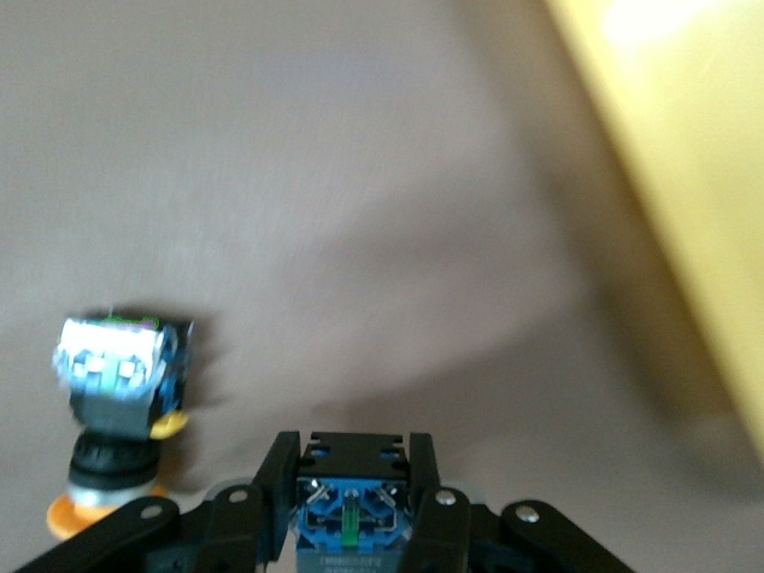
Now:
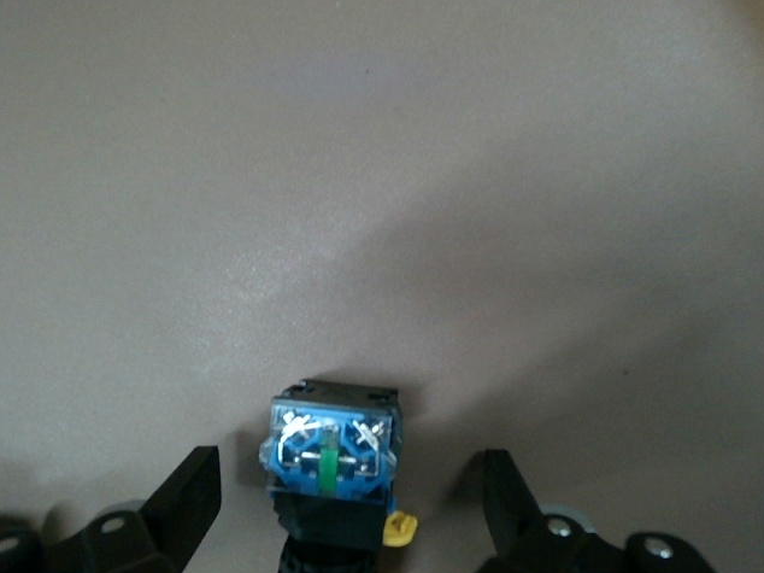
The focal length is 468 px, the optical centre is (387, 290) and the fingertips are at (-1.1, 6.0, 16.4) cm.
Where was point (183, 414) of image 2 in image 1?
[4, 327]
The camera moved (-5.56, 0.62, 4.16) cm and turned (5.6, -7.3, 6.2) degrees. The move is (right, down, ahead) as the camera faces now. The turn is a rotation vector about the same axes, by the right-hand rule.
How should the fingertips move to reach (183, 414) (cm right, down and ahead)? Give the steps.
Same point in image 1: (4, 327)
Lens distortion: small
Without the rotation = (4, 327) rotated by (-5.6, 7.3, -6.2) degrees = (97, 404)
Parallax in x = 97 - 183 = -86 px
Pixels from centre = 97 - 387 = -290 px
Depth = (focal length * move right - pixels from centre * move ahead) / parallax = (468 * (-5.56) - (-290) * 4.16) / (-86) = (-2602.08 - (-1206.4)) / (-86) = -1395.68 / (-86) = 16.2 cm
Right of the camera = (x - centre x) * depth / focal length = (183 - 387) * 16.2 / 468 = -7.1 cm
Down from the camera = (y - centre y) * depth / focal length = (414 - 290) * 16.2 / 468 = 4.3 cm
Offset = (right, down, depth) - fingertips = (-7.1, 4.3, 16.2) - (-1.1, 6.0, 16.4) = (-6.0, -1.7, -0.2) cm
Between the fingers? no
